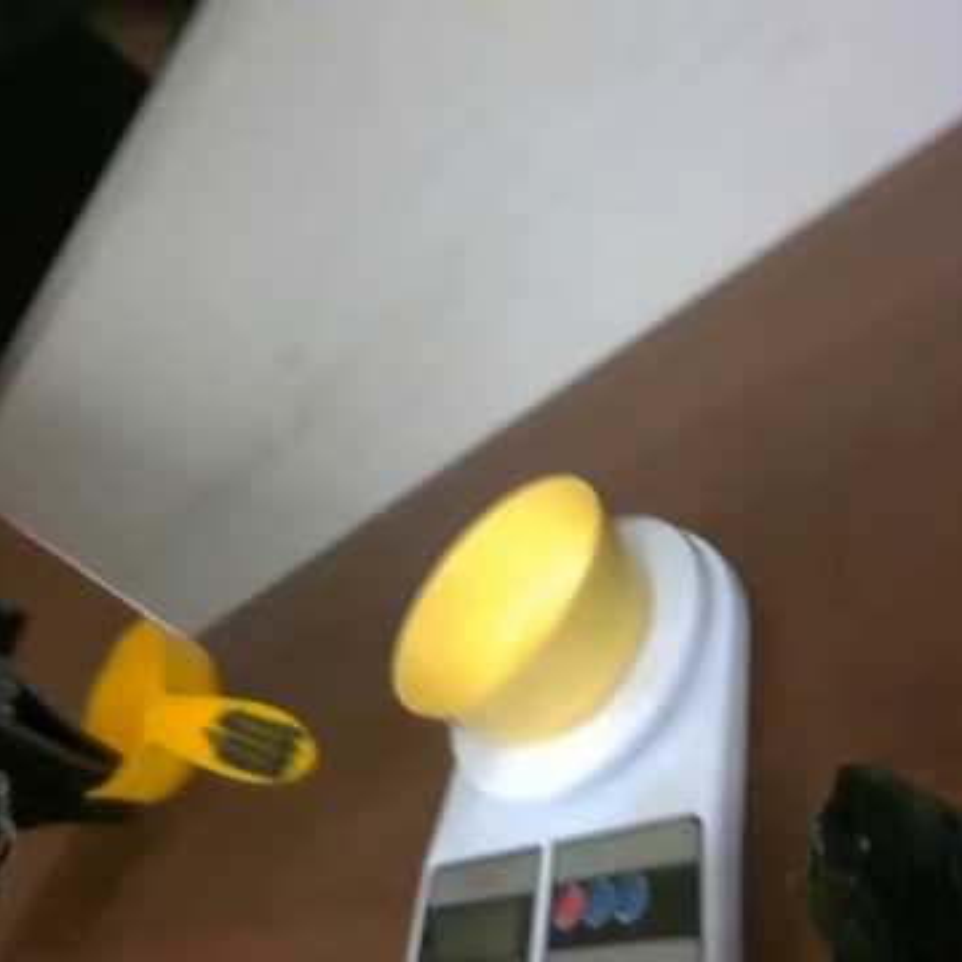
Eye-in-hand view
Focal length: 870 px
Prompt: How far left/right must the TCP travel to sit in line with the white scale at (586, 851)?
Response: Right by 6.1 cm

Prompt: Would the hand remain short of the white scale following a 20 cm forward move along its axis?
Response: Nope

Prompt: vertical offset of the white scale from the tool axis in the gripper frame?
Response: Down by 18.2 cm

